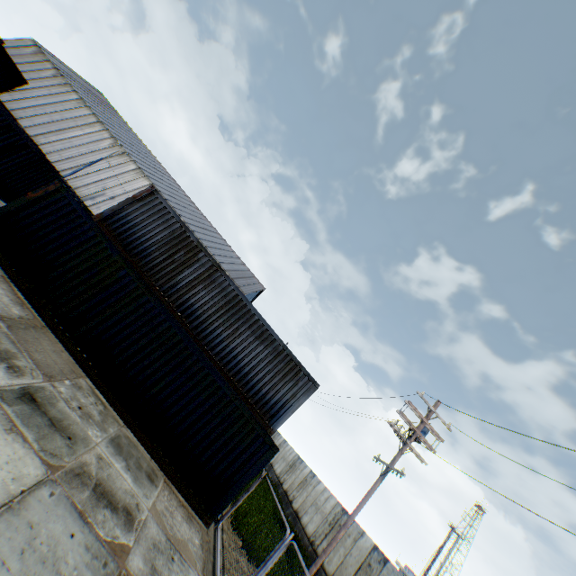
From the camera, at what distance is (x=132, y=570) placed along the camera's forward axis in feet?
16.5

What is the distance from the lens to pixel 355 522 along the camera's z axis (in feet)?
55.9

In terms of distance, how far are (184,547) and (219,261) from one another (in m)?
35.1

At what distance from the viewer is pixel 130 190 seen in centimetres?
3819

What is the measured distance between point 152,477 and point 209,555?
252 cm

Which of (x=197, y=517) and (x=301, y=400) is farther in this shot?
(x=301, y=400)

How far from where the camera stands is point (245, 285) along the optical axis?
138 feet

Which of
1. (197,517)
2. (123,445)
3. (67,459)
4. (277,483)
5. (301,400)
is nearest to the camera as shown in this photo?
(67,459)

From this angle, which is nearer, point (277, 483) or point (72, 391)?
point (72, 391)

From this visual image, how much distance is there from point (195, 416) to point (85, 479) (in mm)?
3962

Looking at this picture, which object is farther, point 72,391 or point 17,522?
point 72,391

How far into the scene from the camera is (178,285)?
12.8m

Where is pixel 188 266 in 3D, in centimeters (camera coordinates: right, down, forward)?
(-453, -96, 1312)

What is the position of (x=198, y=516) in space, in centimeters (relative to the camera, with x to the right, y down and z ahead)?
(-272, 694, 876)

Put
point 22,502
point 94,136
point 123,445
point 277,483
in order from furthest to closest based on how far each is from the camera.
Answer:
point 94,136 > point 277,483 > point 123,445 > point 22,502

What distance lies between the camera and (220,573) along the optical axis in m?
7.54

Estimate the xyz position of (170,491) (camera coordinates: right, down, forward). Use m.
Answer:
(-3.40, 5.91, 8.34)

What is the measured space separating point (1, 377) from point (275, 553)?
21.8 ft

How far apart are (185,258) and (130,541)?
9992 millimetres

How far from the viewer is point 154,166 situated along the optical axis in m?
47.7

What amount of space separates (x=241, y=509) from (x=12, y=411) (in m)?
11.2

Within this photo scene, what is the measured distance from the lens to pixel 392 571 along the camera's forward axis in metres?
13.2

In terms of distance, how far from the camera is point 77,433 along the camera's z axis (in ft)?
21.2
